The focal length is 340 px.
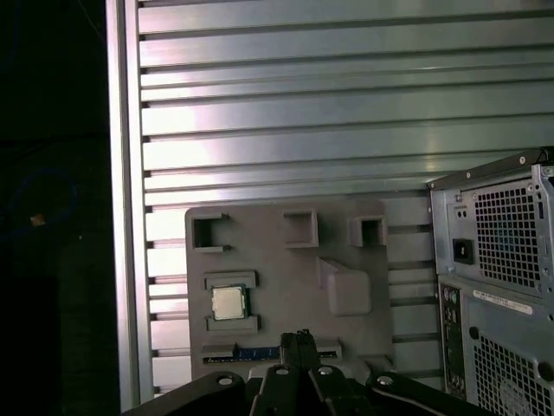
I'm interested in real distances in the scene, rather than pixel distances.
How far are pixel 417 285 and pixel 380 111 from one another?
0.656ft

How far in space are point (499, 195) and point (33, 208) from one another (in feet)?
4.748

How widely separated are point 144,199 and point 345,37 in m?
0.296

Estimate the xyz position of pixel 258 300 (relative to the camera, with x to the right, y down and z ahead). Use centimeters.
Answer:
(-2.1, 9.5, 37.2)

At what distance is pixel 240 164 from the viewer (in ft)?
1.270

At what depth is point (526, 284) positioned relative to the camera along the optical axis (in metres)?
0.255

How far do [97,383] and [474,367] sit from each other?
1304 mm

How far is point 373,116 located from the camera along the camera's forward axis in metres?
0.388

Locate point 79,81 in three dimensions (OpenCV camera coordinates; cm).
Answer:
(-74.1, -49.0, 126.7)

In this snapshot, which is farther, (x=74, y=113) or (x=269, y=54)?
(x=74, y=113)

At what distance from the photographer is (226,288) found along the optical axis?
1.180 ft

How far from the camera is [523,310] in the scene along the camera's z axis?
23.7 cm

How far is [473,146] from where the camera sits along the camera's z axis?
385 millimetres

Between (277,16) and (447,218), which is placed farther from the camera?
(277,16)

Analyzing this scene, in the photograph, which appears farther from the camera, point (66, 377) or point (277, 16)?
point (66, 377)

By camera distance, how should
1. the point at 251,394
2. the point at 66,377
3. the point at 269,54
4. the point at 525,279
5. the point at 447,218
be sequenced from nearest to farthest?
the point at 251,394
the point at 525,279
the point at 447,218
the point at 269,54
the point at 66,377

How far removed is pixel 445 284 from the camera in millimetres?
353

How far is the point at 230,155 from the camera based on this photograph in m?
0.387

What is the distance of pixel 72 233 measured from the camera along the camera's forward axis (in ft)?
4.065

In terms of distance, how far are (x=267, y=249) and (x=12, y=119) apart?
4.502 feet

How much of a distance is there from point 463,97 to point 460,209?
0.457 ft

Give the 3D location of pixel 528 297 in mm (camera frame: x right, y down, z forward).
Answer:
(180, 61, 243)

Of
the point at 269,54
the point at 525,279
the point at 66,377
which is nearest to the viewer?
the point at 525,279
